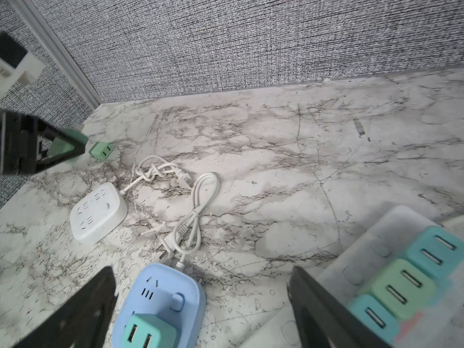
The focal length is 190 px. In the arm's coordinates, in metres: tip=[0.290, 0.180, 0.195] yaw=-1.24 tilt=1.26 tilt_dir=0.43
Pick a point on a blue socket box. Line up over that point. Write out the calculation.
Blue socket box: pixel (162, 292)
Where the gripper would land: (255, 334)
Offset right in the picture ≈ -0.105 m
Offset up in the picture ≈ 0.038 m
Picture right, in the arm's axes = (cos(yaw), sin(yaw)) = (cos(-1.24), sin(-1.24)) = (0.325, -0.946)
Picture up, in the arm's axes = (-sin(yaw), cos(yaw)) = (0.946, 0.325)
Move = offset right * picture right + offset up * picture up = -0.105 * (0.325, -0.946) + 0.038 * (0.946, 0.325) = (0.002, 0.112) m
New position = tip + move = (0.290, 0.180) + (0.002, 0.112) = (0.292, 0.292) m
Distance to move = sqrt(0.002^2 + 0.112^2) = 0.112 m
Lined up before the move (within 0.02 m)? 0.112 >= 0.02, so no
